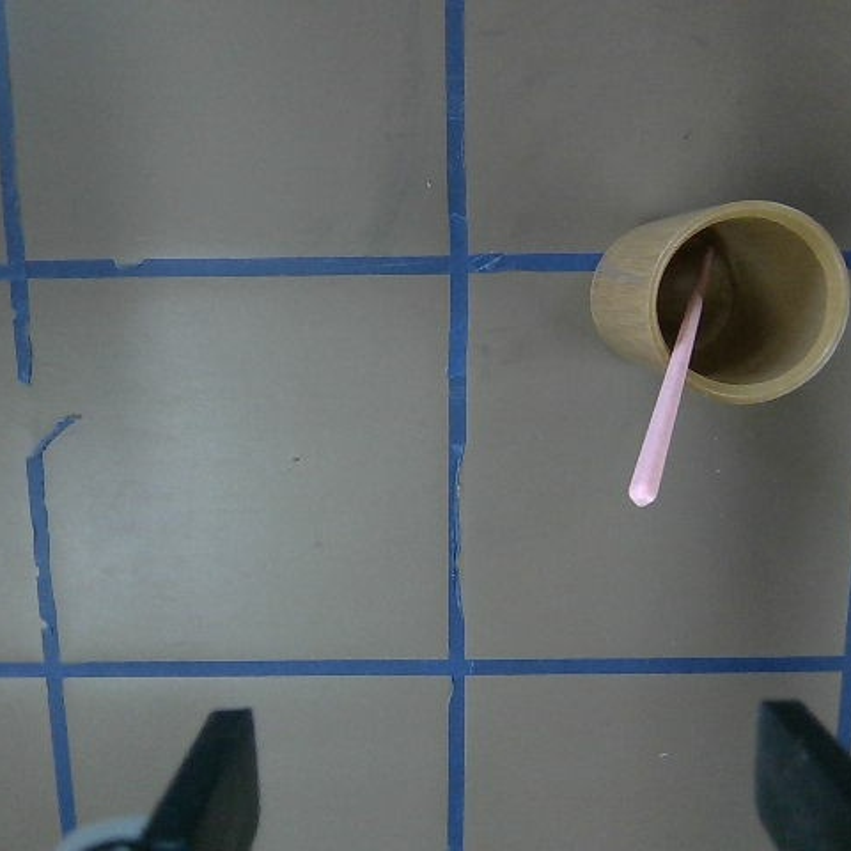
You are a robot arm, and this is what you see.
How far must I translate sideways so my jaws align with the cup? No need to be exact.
right: 6 inches

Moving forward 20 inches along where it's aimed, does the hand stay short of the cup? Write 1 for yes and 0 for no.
0

